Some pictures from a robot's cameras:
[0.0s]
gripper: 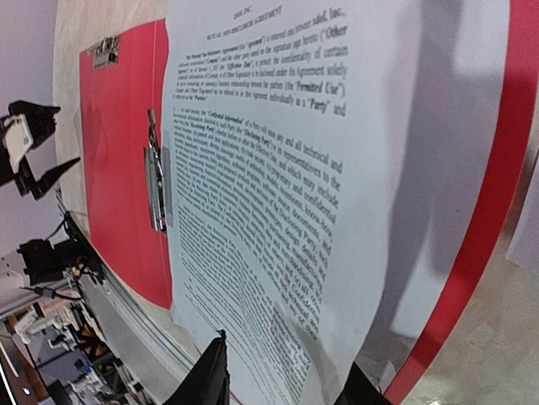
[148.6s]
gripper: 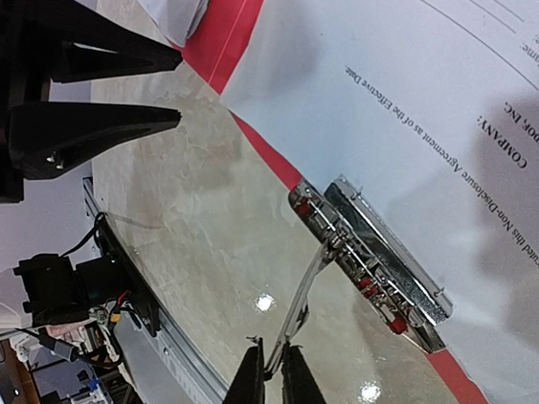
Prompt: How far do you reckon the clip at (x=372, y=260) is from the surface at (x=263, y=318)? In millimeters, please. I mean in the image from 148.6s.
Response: The clip at (x=372, y=260) and the surface at (x=263, y=318) are 107 millimetres apart.

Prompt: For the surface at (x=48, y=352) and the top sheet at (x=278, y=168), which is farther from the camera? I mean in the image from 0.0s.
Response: Seen from the camera, of the surface at (x=48, y=352) and the top sheet at (x=278, y=168) the further one is the surface at (x=48, y=352).

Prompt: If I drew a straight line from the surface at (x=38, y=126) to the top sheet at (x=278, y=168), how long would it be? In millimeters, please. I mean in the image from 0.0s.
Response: As the crow flies, the surface at (x=38, y=126) to the top sheet at (x=278, y=168) is 286 millimetres.

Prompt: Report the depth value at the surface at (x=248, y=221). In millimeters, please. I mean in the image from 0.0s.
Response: The estimated depth of the surface at (x=248, y=221) from the camera is 148 millimetres.

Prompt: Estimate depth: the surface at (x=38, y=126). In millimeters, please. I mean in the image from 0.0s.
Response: Measured from the camera, the surface at (x=38, y=126) is 234 millimetres away.

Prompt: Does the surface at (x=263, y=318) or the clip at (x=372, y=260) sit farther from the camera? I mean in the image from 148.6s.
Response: Ranking the surface at (x=263, y=318) and the clip at (x=372, y=260) by depth, the farther comes out as the surface at (x=263, y=318).

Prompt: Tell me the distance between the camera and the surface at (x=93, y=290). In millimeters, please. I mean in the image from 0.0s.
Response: The camera sees the surface at (x=93, y=290) at a depth of 608 millimetres.

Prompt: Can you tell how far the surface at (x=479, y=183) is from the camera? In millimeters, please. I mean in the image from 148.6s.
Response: The camera's distance to the surface at (x=479, y=183) comes out to 88 millimetres.

